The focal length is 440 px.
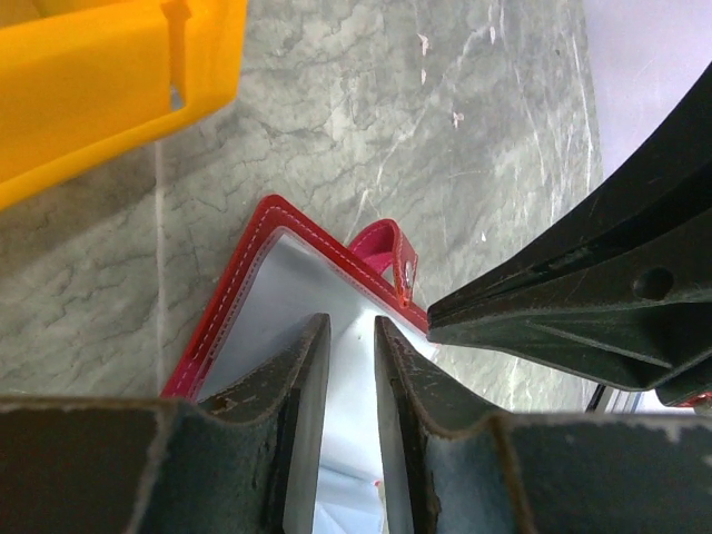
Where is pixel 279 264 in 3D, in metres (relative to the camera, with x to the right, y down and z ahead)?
(-0.025, -0.002, 0.143)

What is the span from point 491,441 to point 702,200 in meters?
0.112

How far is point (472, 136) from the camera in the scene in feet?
0.789

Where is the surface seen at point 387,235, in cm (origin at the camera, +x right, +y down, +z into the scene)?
(1.2, -1.3, 16.4)

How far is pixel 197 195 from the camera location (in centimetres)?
12.7

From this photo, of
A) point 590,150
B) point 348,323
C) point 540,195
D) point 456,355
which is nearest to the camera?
point 348,323

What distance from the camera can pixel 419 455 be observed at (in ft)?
0.219

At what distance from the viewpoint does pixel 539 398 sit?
0.310m

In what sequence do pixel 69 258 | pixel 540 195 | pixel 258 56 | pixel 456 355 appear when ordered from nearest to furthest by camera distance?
pixel 69 258 < pixel 258 56 < pixel 456 355 < pixel 540 195

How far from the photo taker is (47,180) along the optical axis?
0.075 m

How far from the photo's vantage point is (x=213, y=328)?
0.129 m

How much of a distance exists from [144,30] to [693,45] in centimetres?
48.1

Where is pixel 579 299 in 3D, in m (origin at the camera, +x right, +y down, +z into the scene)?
(0.064, 0.009, 0.124)

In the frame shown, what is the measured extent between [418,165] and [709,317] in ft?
0.411

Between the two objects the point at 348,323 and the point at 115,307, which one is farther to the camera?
the point at 348,323

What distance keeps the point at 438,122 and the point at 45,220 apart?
0.174m

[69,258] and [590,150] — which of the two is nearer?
[69,258]

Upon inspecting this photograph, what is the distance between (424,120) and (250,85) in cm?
9.6

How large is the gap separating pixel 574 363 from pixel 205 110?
0.148 meters

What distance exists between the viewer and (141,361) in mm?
116

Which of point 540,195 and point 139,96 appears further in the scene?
point 540,195

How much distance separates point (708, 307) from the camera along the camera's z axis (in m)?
0.122

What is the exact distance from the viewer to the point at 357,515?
0.532 feet
